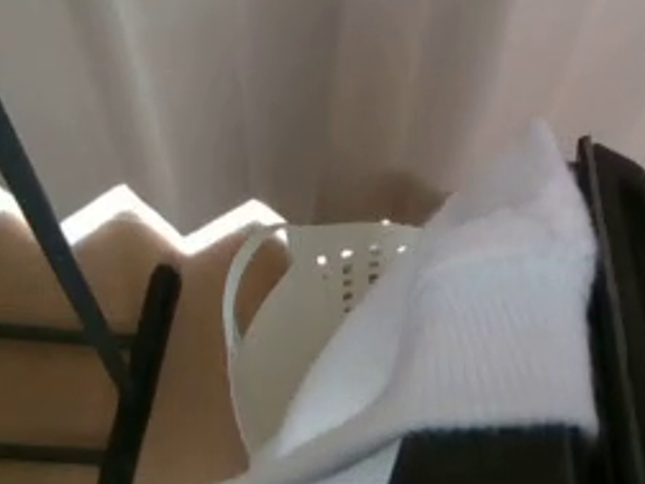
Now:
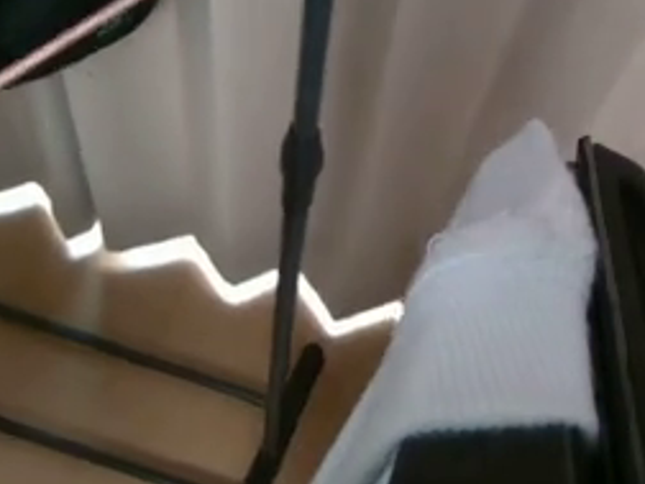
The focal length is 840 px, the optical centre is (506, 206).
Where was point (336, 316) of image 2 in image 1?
[186, 230]
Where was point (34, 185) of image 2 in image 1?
out of view
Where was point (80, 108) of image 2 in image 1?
out of view
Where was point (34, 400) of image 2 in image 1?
out of view
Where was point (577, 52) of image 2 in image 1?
out of view
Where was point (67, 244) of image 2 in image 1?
out of view
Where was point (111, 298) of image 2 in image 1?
out of view
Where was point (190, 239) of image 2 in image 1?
out of view
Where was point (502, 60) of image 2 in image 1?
out of view
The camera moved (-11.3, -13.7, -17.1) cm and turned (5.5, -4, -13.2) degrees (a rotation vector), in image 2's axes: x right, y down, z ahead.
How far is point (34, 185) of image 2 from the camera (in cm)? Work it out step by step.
Match in image 1: out of view, so can't triangulate
Depth ≈ 144.1 cm
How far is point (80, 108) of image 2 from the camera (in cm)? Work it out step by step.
Match in image 1: out of view, so can't triangulate
Depth ≈ 107.8 cm
